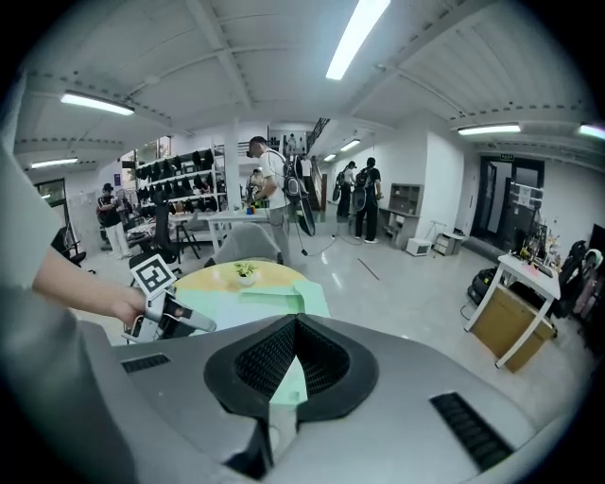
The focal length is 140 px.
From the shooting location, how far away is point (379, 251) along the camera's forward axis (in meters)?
2.41

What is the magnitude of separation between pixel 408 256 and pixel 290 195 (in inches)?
91.67

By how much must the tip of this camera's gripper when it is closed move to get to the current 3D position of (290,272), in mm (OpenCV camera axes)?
(-33, 73, 486)

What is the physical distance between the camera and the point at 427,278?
5.244 ft

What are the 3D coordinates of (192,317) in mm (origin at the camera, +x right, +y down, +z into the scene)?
(-211, 146, 223)

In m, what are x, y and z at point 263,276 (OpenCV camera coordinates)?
(-0.148, 0.136, 0.556)

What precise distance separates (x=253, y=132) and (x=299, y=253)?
23.377ft

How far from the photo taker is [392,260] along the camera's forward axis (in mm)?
2117

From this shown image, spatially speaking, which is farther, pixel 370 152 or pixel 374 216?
pixel 370 152

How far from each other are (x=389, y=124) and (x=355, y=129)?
3.396 feet

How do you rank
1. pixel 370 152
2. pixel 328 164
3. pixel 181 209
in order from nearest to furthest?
pixel 181 209, pixel 370 152, pixel 328 164

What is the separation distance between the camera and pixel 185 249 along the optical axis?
242.2 centimetres

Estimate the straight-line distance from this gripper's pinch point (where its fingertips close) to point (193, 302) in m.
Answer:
0.48

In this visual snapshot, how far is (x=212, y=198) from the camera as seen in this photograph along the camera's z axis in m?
2.30

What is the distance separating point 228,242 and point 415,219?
3.04 metres

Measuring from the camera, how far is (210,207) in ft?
7.67

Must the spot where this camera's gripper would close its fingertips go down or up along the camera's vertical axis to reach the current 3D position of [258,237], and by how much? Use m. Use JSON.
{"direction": "up", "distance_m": 0.091}

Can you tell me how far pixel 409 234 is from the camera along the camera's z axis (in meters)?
2.38

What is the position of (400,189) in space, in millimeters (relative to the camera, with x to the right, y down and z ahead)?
(2174, -1157, 2638)

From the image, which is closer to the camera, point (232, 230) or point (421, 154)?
point (232, 230)

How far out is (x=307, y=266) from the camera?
203.7 centimetres

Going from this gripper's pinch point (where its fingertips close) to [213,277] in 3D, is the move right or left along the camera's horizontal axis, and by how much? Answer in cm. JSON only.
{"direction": "left", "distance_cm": 35.7}

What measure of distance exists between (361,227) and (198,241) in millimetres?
3480

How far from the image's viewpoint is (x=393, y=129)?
2.52 m

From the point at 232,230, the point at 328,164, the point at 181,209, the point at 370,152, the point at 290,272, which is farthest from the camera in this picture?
the point at 328,164

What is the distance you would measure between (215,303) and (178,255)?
229.1 centimetres

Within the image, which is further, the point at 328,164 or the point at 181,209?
the point at 328,164
